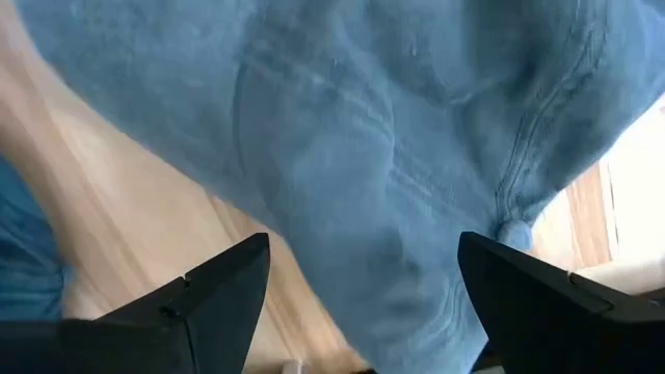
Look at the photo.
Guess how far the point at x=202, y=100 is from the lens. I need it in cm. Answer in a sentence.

The range from the camera to the point at x=202, y=100 is 13.1 cm.

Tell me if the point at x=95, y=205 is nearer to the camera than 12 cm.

no

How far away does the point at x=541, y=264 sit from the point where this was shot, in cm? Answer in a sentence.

From the viewpoint of this photo, the point at x=541, y=264 is 8.0 cm away.

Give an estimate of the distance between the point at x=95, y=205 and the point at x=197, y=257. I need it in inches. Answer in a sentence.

As the crow flies, the point at x=95, y=205 to the point at x=197, y=257 is 2.2 in.

